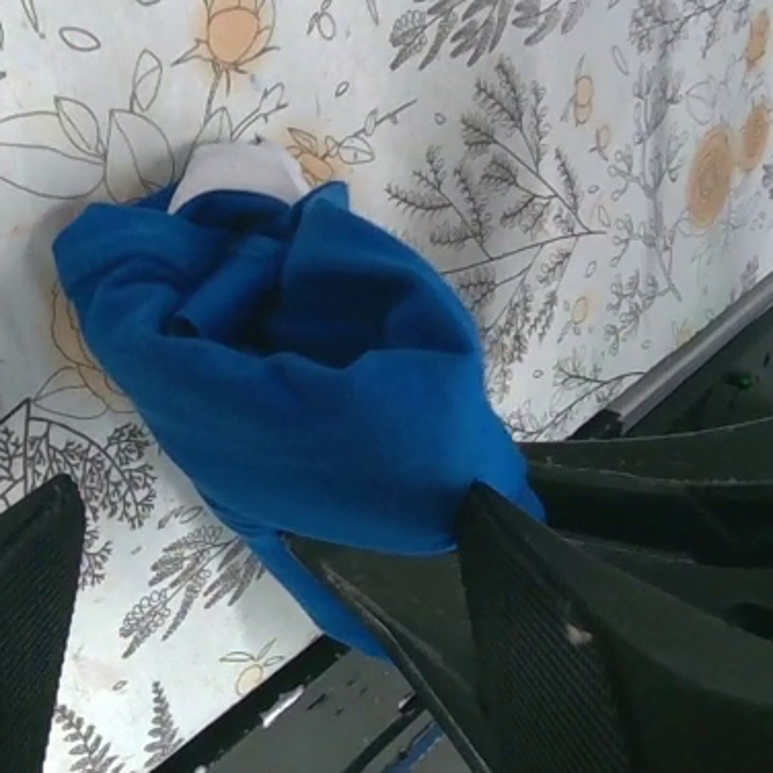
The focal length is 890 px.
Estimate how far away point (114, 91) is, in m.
0.153
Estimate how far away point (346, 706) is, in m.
0.250
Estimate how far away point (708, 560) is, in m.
0.173
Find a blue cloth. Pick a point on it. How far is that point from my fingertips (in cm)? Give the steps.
Where the fingertips would meet: at (273, 497), depth: about 14.9 cm
Blue cloth: at (327, 469), depth: about 13.7 cm
Forward = object depth - fingertip depth = 13.7 - 14.9 = -1.2 cm
Right of the fingertips: about 0.9 cm
Down from the fingertips: about -0.6 cm
Distance = sqrt(forward^2 + right^2 + down^2) = sqrt((-1.2)^2 + 0.9^2 + (-0.6)^2) = 1.6 cm
